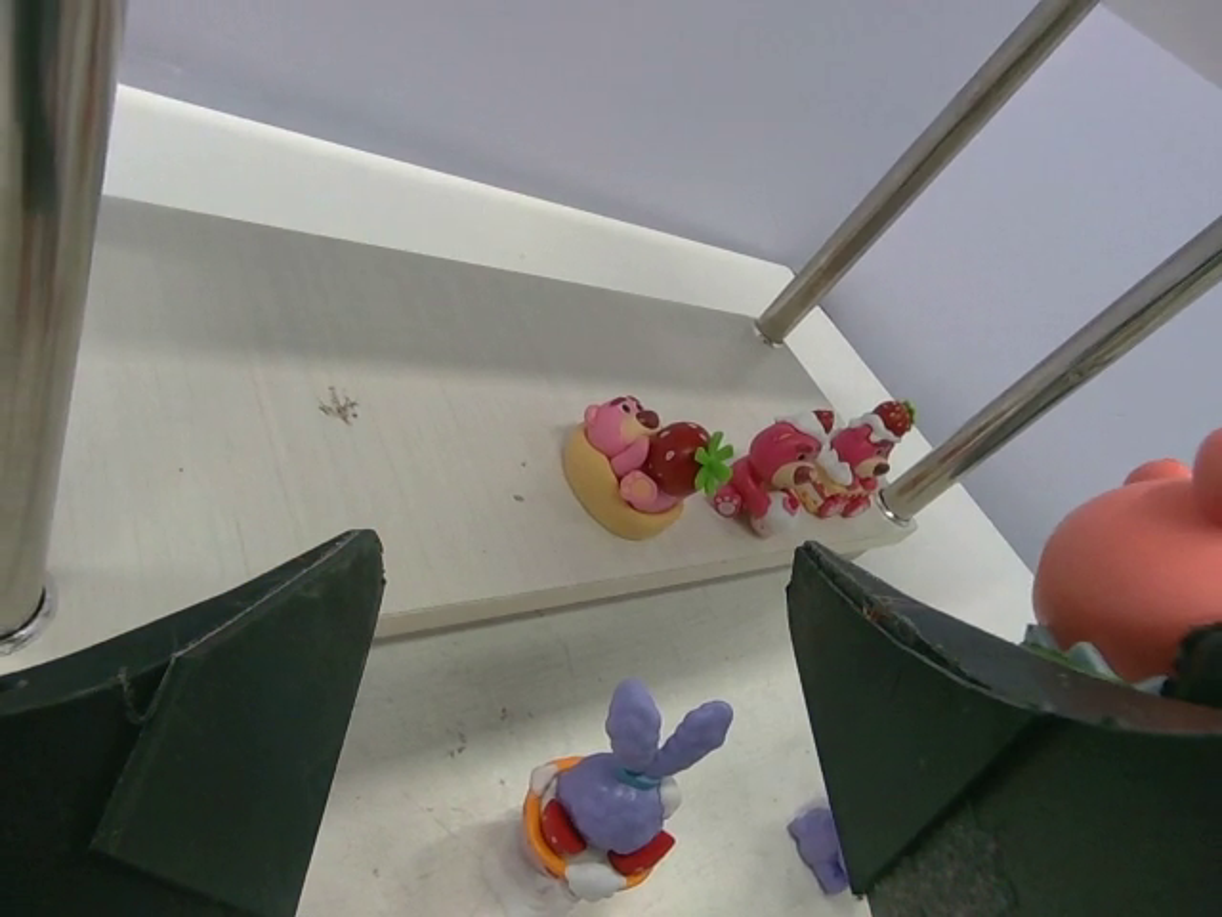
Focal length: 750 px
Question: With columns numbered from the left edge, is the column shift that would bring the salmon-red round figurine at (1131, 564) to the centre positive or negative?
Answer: negative

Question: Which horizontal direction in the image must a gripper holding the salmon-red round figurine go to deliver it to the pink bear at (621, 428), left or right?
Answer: left

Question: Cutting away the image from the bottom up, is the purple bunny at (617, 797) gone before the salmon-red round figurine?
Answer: yes

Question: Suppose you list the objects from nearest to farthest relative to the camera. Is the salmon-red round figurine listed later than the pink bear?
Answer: no

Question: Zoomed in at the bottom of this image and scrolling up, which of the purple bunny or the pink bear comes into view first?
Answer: the purple bunny

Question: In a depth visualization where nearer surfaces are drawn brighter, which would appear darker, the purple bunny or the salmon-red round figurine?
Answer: the purple bunny

